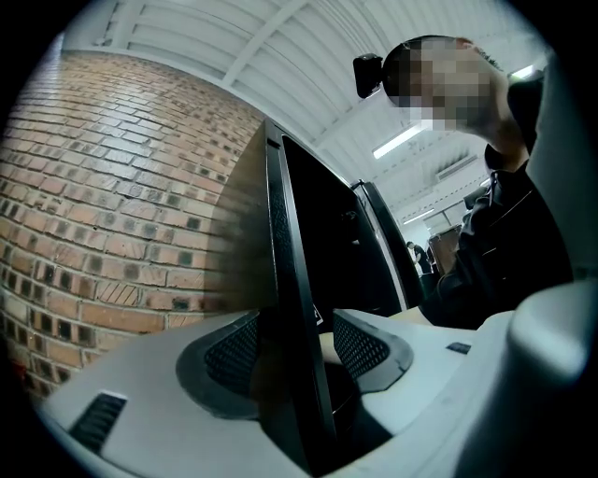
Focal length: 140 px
Q1. Estimate how far from the lens pixel [293, 117] is.
A1. 148.4 centimeters

Q2. Need to know the nearer one: pixel [361, 315] or pixel [236, 228].
A2. pixel [361, 315]

Q3. Please tell me the depth of pixel [383, 147] as seen from the camera.
A3. 164.3 centimeters

Q4. How do pixel [408, 136] and pixel [233, 133] compare, which is closer to the camera?
A4. pixel [233, 133]

Q5. Checking: how far is pixel [202, 287] from my camera right now?
A5. 32.9 centimeters

Q6. Measure how far pixel [293, 117] and pixel [361, 315] are from each other.
A6. 212.1 centimeters

